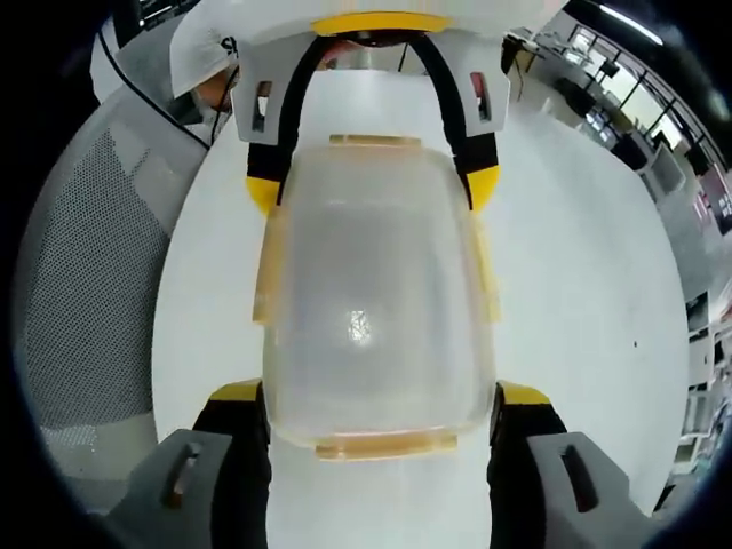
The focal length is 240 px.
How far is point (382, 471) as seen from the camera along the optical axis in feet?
0.452

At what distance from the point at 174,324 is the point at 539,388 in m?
0.333

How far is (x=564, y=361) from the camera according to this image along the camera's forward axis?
0.176m

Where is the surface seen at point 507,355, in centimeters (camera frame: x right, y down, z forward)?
(11.1, 6.4, 17.5)

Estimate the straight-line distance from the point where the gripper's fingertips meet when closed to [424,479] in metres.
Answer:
0.104

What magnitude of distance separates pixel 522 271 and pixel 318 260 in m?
0.188

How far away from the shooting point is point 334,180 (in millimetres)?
195

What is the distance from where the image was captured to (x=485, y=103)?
3.25 inches

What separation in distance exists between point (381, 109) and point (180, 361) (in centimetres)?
36.8

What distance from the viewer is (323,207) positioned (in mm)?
204

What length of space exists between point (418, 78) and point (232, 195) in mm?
374

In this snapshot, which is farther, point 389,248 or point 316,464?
point 389,248

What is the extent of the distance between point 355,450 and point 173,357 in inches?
6.81

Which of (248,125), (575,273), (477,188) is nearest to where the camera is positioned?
(248,125)

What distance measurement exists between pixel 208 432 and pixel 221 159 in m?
0.284

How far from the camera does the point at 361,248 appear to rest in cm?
19.9

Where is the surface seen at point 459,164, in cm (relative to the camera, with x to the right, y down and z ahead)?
(4.5, -6.1, 11.5)

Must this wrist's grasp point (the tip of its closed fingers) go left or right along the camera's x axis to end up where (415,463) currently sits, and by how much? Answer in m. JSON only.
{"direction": "right", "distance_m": 0.019}

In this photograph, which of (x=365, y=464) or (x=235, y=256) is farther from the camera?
(x=235, y=256)

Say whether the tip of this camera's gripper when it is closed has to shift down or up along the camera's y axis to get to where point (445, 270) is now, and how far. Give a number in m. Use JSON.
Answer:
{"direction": "up", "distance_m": 0.062}

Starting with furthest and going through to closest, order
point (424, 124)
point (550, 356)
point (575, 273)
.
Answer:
point (424, 124) → point (575, 273) → point (550, 356)

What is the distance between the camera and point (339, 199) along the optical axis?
0.673 feet

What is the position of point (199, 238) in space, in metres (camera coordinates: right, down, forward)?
(-0.169, -0.039, 0.187)

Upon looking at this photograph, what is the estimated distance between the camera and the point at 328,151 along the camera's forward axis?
0.572 feet

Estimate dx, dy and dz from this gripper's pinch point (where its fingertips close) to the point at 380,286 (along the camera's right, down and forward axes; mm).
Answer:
(-7, -49, 65)

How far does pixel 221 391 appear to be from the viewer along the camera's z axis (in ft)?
0.304

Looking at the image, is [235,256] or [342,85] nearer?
[235,256]
